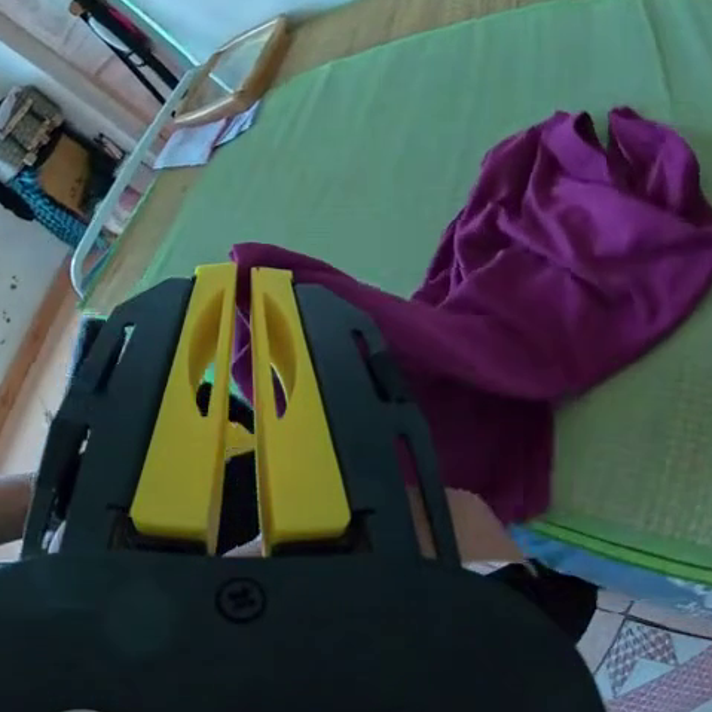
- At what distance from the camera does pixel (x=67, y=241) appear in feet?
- ~10.7 feet
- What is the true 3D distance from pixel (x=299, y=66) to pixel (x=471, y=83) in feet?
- ~2.4 feet
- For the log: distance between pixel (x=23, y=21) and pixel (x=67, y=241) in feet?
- ~7.1 feet
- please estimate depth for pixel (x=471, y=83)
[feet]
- ~2.4 feet
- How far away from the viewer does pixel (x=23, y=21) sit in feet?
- ~5.0 feet
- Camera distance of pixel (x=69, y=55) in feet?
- ~6.1 feet
